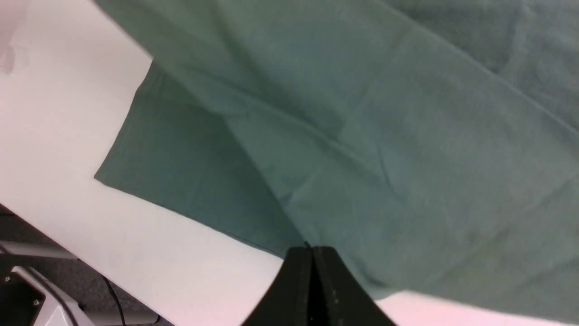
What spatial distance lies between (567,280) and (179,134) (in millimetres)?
417

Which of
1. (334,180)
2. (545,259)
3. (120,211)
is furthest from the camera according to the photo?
(120,211)

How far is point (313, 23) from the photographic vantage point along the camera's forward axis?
44.2cm

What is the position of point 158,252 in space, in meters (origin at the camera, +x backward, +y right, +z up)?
(-0.464, -0.157, -0.093)

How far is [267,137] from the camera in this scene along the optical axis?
43.5cm

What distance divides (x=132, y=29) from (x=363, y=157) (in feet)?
1.278

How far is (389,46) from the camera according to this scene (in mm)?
397

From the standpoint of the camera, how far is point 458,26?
0.370 m

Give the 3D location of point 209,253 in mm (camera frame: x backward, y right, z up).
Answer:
(-431, -93, -87)

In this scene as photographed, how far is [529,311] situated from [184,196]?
352 millimetres

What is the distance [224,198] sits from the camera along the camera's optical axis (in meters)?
0.441

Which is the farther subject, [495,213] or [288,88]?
[288,88]

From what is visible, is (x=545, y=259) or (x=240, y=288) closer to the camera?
(x=545, y=259)

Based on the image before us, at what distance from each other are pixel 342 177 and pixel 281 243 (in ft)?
0.280

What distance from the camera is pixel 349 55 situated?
1.355 ft

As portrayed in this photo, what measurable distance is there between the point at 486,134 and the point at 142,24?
460 millimetres

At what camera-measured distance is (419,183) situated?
1.141ft

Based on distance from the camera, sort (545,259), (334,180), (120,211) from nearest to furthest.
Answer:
(545,259), (334,180), (120,211)

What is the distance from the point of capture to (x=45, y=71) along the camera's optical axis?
63.2 centimetres

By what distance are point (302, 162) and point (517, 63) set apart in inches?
8.07

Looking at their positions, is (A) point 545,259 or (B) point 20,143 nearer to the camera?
(A) point 545,259

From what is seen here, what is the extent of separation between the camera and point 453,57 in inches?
14.37

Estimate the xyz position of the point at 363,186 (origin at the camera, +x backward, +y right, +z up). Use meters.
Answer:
(-0.371, 0.059, -0.015)
